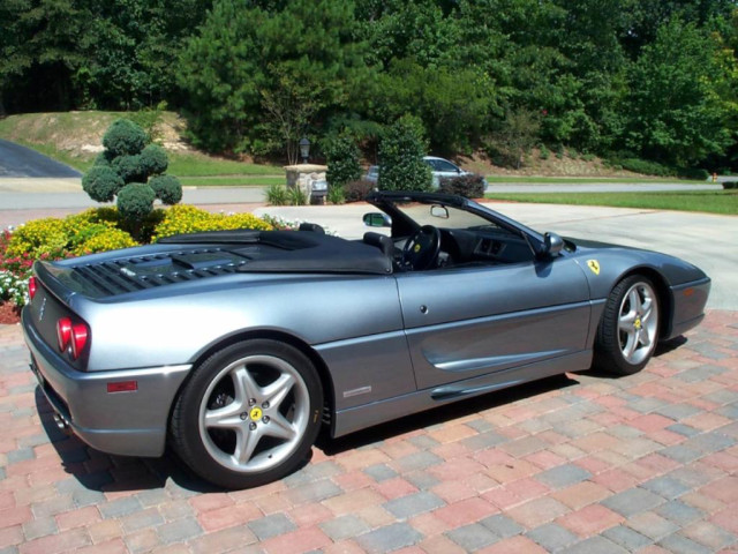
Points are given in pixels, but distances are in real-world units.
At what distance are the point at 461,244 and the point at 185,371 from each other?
221 centimetres

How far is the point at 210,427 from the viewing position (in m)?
3.16

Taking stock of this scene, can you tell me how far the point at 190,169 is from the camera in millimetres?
32188

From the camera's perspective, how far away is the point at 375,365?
138 inches

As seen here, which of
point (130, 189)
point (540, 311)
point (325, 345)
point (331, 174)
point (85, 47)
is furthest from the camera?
point (85, 47)

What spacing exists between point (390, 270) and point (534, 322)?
3.30 ft

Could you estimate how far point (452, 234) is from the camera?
4582 millimetres

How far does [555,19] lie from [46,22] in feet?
108

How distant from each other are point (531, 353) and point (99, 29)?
46.1m

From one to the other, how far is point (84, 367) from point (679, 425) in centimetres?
317

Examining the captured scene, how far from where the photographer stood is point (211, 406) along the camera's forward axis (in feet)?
10.5

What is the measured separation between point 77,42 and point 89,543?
4720cm

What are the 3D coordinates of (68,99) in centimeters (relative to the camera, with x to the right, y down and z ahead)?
(-2085, -1228, 4878)

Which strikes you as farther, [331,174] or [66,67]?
[66,67]

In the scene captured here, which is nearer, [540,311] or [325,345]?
[325,345]

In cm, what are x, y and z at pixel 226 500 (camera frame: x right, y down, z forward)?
(-65, 101, 319)

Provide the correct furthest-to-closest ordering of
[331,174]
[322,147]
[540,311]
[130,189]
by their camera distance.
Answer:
[322,147] → [331,174] → [130,189] → [540,311]

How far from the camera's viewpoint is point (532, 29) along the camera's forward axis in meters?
47.2

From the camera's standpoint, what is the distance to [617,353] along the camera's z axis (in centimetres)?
460

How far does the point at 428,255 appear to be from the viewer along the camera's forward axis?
4.41 metres

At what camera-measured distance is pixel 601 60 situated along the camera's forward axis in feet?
158

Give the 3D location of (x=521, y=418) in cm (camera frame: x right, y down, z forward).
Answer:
(90, 83, 412)

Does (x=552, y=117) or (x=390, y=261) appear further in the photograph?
(x=552, y=117)
